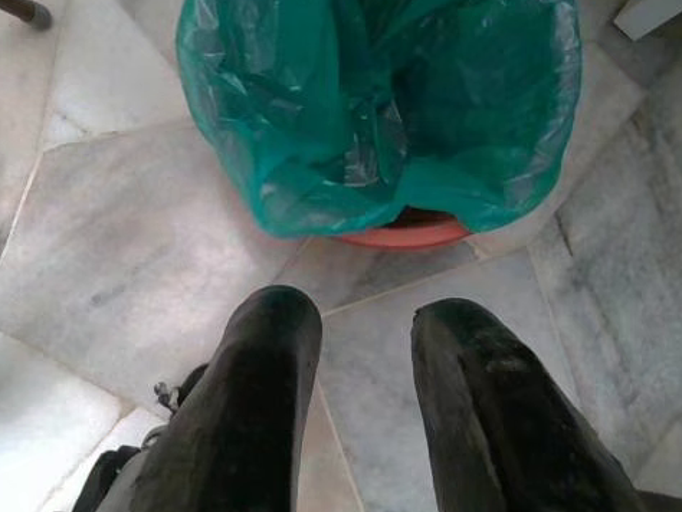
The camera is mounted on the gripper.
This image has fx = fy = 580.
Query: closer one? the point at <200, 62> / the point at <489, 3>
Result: the point at <200, 62>
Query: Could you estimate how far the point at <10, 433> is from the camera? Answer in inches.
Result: 23.5 in
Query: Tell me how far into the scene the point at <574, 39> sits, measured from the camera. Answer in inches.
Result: 16.5 in
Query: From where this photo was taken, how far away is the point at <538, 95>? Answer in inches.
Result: 17.2 in
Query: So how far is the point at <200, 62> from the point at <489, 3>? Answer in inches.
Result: 8.9 in
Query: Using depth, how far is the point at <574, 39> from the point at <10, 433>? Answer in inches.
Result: 25.3 in
